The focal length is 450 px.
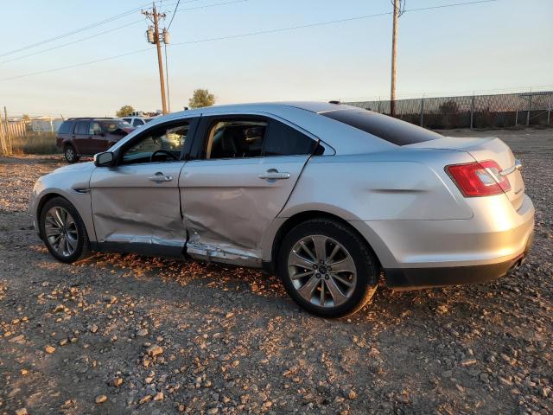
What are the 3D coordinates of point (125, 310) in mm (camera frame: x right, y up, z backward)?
(-1214, -831, -3660)

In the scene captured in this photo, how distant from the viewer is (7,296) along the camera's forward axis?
399 centimetres

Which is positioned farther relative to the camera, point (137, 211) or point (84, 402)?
point (137, 211)

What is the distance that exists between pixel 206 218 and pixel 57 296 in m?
1.48

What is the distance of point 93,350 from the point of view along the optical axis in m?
3.04

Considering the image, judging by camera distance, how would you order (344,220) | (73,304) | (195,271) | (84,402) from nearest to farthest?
(84,402), (344,220), (73,304), (195,271)

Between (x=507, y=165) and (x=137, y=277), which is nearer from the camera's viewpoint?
(x=507, y=165)

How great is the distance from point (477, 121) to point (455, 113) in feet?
5.57

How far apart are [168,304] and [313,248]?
134cm

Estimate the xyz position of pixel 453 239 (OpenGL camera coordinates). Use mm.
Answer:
(1101, -197, -2834)

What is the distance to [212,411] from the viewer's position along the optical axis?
2.39 m

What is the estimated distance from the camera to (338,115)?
356 cm

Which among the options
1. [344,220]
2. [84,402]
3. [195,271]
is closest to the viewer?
[84,402]

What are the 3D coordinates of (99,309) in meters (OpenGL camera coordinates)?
(-1.44, -0.83, -3.70)

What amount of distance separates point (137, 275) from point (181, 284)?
58cm

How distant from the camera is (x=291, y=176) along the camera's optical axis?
131 inches

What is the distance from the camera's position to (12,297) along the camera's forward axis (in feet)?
13.0

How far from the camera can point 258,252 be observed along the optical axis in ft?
11.9

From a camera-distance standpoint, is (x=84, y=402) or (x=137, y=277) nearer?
(x=84, y=402)

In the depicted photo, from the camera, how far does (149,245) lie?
167 inches

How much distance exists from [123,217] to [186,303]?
1178mm

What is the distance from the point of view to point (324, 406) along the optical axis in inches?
94.5

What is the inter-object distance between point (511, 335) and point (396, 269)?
90cm
